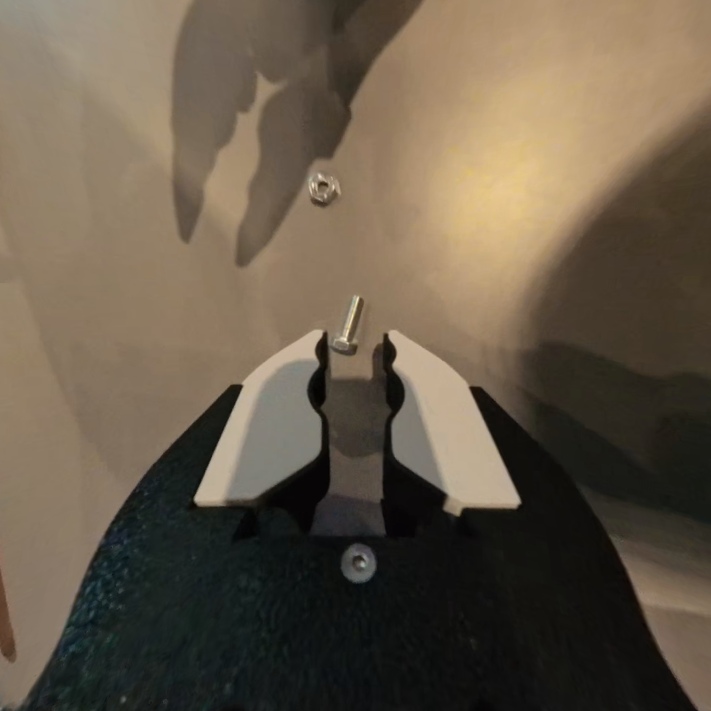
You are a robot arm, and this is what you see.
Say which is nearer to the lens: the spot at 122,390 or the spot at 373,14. spot at 373,14
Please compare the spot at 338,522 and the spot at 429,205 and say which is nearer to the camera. spot at 429,205
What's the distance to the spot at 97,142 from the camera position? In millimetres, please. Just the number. 183
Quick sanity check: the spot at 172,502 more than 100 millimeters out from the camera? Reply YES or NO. NO
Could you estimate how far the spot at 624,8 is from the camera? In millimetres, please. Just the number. 128
